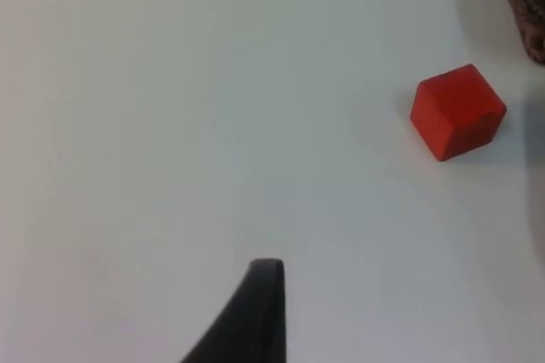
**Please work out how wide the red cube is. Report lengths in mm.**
68 millimeters.

